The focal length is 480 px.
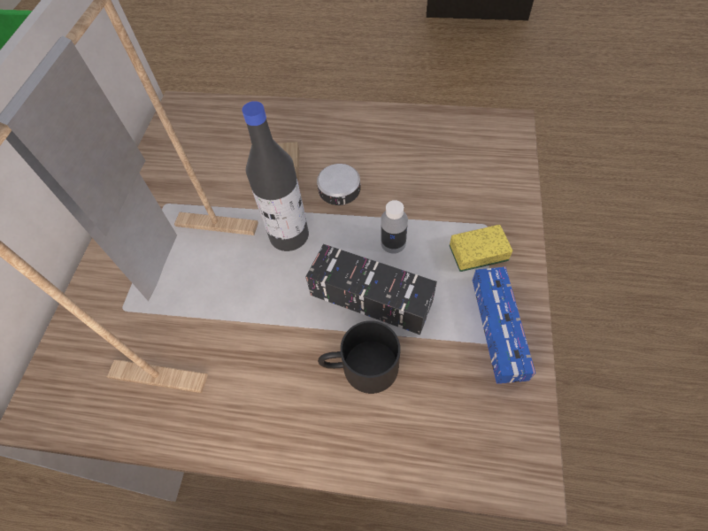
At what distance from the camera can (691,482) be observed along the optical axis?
1.420 meters

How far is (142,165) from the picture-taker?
0.649m

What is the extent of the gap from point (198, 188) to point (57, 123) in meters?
0.341

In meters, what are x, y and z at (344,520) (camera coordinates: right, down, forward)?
(-0.027, 0.750, 1.413)

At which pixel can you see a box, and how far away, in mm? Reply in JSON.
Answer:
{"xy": [371, 288], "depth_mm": 770}

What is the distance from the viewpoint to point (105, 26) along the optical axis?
95.3cm

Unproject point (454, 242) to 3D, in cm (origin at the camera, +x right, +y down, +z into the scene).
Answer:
(17.7, -4.1, 85.0)

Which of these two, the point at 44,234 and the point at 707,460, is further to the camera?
the point at 707,460

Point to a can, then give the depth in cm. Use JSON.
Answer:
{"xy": [338, 184], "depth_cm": 93.1}

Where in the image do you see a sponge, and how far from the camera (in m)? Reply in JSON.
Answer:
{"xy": [480, 248], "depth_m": 0.840}

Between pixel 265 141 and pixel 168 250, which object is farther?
pixel 168 250

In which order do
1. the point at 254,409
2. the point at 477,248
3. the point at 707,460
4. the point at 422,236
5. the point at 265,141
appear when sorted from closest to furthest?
the point at 265,141
the point at 254,409
the point at 477,248
the point at 422,236
the point at 707,460

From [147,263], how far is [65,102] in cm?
28.1

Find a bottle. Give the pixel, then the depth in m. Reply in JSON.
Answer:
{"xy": [394, 227], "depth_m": 0.817}

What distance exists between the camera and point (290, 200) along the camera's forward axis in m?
0.787

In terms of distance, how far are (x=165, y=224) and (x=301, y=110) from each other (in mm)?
470

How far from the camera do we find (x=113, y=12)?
0.567 m

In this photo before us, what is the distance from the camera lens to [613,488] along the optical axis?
1.422 metres

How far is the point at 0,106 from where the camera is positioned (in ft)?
2.401

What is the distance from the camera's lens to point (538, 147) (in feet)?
7.016

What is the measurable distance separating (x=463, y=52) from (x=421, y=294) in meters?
2.145
